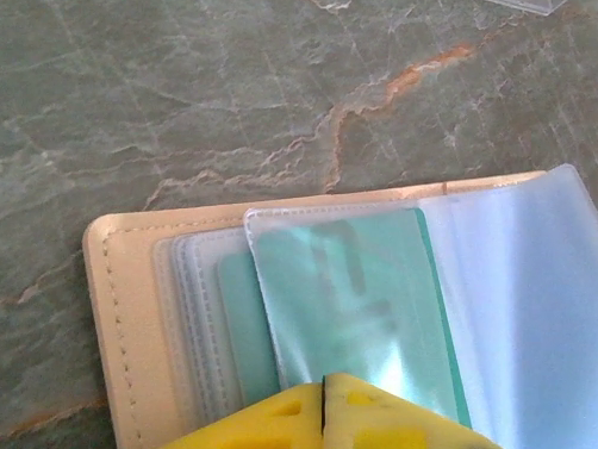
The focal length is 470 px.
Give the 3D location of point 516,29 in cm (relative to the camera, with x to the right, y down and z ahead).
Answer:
(9.1, -8.2, 19.1)

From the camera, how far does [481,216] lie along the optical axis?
143 mm

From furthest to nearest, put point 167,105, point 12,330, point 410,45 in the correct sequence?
point 410,45 > point 167,105 > point 12,330

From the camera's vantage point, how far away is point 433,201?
13.6 centimetres

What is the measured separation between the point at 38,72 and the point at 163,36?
28 millimetres

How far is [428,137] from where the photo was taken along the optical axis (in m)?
0.149

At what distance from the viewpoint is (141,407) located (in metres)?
0.089

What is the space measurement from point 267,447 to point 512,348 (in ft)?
0.304

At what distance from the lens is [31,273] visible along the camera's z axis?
3.42 inches

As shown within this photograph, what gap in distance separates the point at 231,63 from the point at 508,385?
0.382 ft

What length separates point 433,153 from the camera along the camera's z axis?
14.9cm

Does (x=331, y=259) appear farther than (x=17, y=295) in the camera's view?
Yes

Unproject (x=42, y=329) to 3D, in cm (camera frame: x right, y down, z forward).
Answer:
(-4.6, 1.9, 8.6)

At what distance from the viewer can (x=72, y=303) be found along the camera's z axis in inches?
3.52

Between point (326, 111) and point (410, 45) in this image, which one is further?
point (410, 45)

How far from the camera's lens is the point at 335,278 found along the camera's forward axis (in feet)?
0.361

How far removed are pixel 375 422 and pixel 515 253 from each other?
9.9 cm

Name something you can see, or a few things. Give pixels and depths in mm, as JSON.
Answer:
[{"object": "teal credit card", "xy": [355, 293], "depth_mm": 111}, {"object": "card holder", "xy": [117, 323], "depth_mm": 91}]
